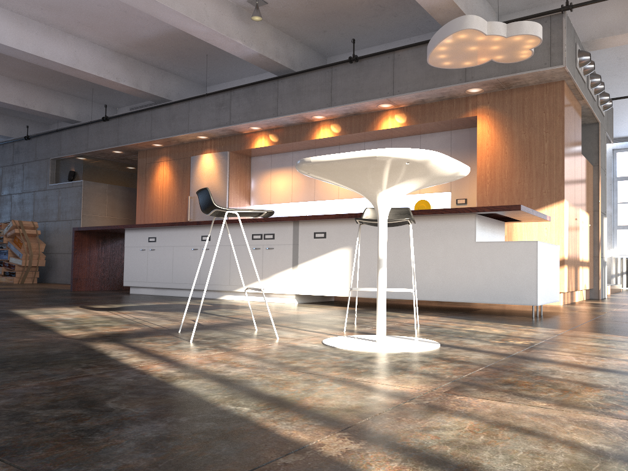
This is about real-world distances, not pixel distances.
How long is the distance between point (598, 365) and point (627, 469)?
134 cm

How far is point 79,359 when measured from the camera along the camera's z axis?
7.37 feet

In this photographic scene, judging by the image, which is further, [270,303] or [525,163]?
[525,163]

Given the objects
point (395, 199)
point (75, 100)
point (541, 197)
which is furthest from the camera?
point (75, 100)

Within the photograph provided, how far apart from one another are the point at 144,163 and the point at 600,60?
8.58 metres

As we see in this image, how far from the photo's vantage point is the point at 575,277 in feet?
23.1

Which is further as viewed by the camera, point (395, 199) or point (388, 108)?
point (388, 108)

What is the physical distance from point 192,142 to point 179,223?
3.67 meters

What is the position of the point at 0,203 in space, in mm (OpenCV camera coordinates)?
(-8077, -1042, 13022)

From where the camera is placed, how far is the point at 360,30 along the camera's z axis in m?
8.14

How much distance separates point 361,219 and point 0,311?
10.5 ft

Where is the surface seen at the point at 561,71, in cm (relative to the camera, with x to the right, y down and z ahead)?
(259, -203, 627)

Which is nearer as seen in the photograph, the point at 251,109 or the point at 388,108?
the point at 388,108

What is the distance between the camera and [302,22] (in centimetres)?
791

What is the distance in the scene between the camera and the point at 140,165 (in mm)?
10943

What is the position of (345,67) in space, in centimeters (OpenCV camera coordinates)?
(12, -255, 772)

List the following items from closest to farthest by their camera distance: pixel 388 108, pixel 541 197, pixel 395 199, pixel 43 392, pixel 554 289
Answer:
pixel 43 392, pixel 395 199, pixel 554 289, pixel 541 197, pixel 388 108

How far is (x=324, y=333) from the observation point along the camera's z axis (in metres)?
3.27

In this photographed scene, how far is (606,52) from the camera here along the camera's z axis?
879 centimetres

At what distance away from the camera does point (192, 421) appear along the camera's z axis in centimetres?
138

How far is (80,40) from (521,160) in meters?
6.95

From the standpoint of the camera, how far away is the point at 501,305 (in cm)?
628

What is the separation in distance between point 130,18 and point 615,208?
12599 mm
